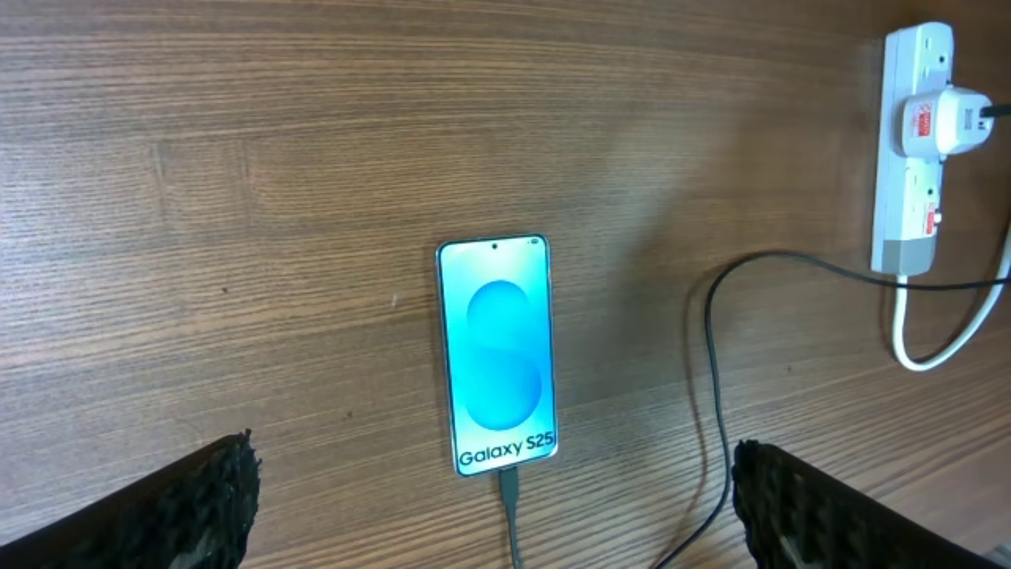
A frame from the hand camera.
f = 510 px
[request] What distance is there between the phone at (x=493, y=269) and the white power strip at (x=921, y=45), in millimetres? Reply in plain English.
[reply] The estimated distance from the white power strip at (x=921, y=45) to the phone at (x=493, y=269) is 406 millimetres.
